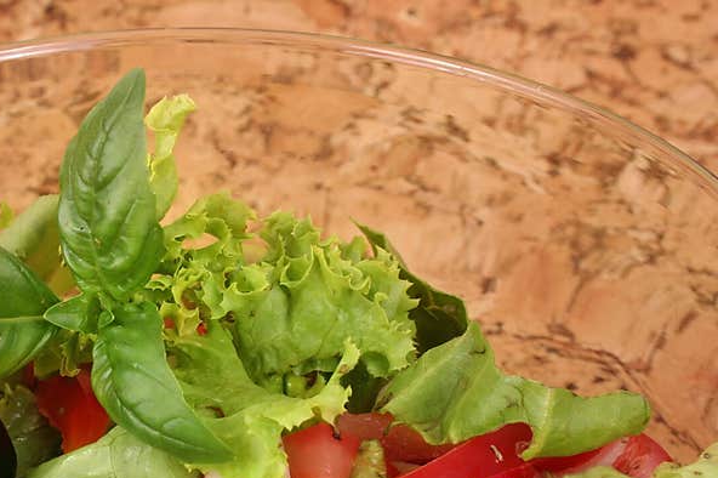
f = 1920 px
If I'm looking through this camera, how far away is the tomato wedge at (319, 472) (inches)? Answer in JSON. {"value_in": 14.4}
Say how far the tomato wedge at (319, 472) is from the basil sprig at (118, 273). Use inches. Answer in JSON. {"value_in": 2.1}
